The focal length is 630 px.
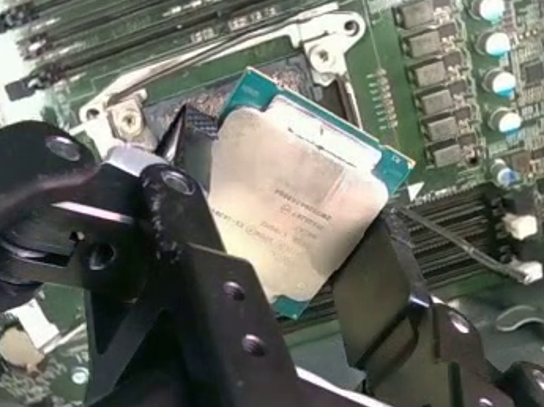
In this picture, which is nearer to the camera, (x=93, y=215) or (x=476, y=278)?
(x=93, y=215)

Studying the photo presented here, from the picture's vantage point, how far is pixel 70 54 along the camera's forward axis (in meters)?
0.21

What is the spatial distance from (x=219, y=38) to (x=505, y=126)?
0.344ft

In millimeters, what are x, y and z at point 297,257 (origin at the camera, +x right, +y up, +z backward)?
(6, -14, -156)

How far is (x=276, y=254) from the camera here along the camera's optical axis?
6.11 inches

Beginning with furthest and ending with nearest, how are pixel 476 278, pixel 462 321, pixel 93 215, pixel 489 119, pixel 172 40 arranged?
pixel 476 278, pixel 489 119, pixel 172 40, pixel 462 321, pixel 93 215

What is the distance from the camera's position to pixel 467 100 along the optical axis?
23.0 centimetres

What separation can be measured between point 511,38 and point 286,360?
18.1cm

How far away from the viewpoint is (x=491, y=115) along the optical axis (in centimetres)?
23.2

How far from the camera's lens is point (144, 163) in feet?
0.41

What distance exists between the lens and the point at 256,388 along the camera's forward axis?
0.07 m

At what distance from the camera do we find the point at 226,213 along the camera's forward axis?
0.490 feet

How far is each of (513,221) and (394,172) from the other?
0.10 metres

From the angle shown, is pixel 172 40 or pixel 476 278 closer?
pixel 172 40

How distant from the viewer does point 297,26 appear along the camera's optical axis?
21.3 cm

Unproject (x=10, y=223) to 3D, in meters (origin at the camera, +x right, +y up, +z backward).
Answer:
(-0.039, -0.003, -0.091)

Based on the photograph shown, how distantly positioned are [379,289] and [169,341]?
0.214 ft

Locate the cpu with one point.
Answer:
(301, 209)
